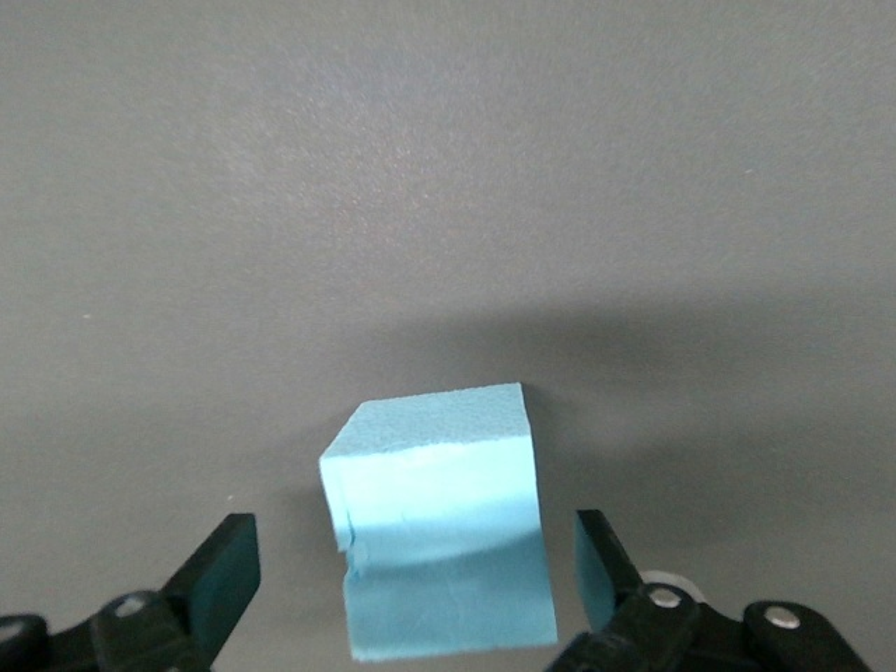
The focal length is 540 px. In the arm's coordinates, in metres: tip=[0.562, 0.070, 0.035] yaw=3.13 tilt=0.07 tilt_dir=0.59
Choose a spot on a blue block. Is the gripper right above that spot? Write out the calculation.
Blue block: pixel (441, 539)
Spot straight below the gripper: (418, 547)
Gap right in the picture ~ 0.009 m
Gap up in the picture ~ 0.014 m
Picture right, in the arm's axes = (cos(yaw), sin(yaw)) = (cos(3.13), sin(3.13)) = (-1.000, 0.012)
Picture up, in the arm's axes = (-sin(yaw), cos(yaw)) = (-0.012, -1.000)
Move = gap right * picture right + gap up * picture up = 0.009 * (-1.000, 0.012) + 0.014 * (-0.012, -1.000) = (-0.009, -0.014) m
Target = tip + move = (0.562, 0.070) + (-0.009, -0.014) = (0.553, 0.056) m
Distance to move = sqrt((-0.009)**2 + (-0.014)**2) = 0.017 m
Lined up (within 0.02 m)? 0.017 < 0.02, so yes
